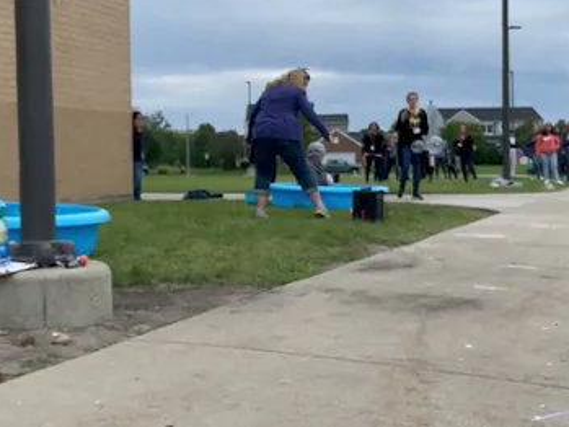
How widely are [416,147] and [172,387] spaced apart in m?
11.9

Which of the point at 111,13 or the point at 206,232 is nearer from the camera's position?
the point at 206,232

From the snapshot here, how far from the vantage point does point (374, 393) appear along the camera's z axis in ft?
12.0

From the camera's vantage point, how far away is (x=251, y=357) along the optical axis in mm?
4181

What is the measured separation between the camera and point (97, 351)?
4.28 meters

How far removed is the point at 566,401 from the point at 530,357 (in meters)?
0.69

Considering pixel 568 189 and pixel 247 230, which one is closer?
pixel 247 230

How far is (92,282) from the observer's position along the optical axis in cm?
479

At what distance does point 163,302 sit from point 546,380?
2461 mm

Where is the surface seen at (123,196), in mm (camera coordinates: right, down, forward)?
(-3005, -317, 16906)

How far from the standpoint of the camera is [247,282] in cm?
629

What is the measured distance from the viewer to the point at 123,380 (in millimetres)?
3747

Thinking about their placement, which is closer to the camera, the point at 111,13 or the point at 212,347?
the point at 212,347

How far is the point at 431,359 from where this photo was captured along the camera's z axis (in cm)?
423

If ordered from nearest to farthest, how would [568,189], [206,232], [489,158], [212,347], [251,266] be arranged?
[212,347] → [251,266] → [206,232] → [568,189] → [489,158]

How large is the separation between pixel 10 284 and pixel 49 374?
930 mm

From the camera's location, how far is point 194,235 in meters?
8.84

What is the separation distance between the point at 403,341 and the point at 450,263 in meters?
2.90

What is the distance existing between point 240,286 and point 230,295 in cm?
35

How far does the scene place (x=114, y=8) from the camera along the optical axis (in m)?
16.4

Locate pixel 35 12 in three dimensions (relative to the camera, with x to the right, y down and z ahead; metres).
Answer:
(-1.35, -1.09, 4.85)

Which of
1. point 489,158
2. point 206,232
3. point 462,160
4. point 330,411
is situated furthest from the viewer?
point 489,158

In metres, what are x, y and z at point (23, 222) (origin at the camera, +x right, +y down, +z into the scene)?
(-1.42, 0.05, 4.89)
